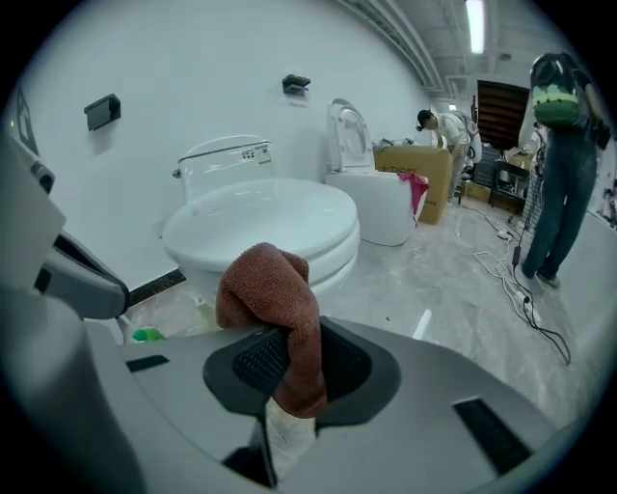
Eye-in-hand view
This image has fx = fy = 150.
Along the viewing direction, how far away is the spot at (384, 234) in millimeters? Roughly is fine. 836 mm
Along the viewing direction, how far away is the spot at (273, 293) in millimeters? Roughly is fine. 87 mm
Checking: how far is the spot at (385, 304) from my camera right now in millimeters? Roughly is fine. 523 mm
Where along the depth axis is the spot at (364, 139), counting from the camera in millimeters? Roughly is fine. 908 mm
